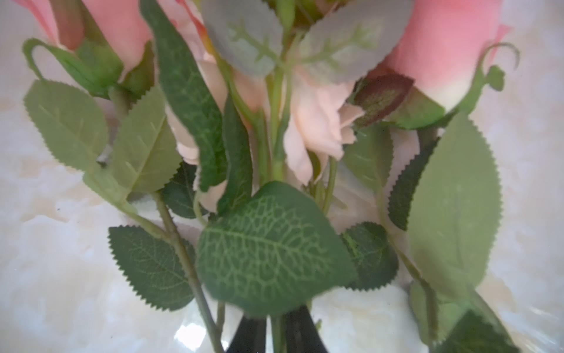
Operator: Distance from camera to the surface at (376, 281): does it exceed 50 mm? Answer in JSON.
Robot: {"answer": true}
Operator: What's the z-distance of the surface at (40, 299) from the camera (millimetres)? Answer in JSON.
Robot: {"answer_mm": 111}
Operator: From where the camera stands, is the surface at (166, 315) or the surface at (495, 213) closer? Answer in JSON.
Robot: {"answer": "surface at (495, 213)"}
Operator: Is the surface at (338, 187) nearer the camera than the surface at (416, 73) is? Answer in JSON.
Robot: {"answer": false}
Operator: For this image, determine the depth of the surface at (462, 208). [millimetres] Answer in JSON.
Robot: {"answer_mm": 81}
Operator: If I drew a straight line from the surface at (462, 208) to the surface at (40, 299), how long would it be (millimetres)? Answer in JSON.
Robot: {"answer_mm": 218}
